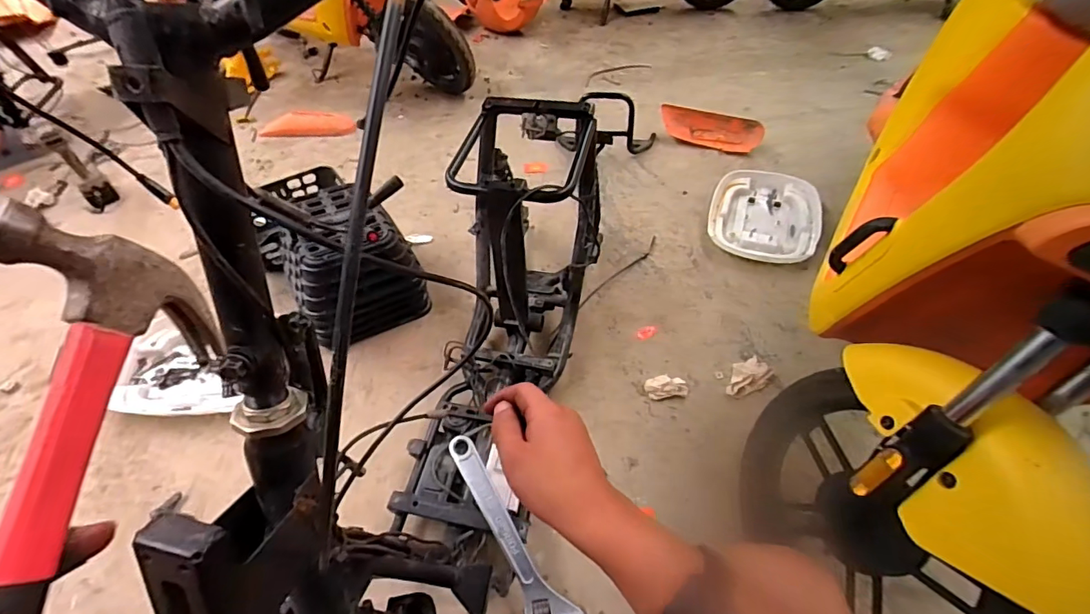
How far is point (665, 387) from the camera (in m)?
1.02
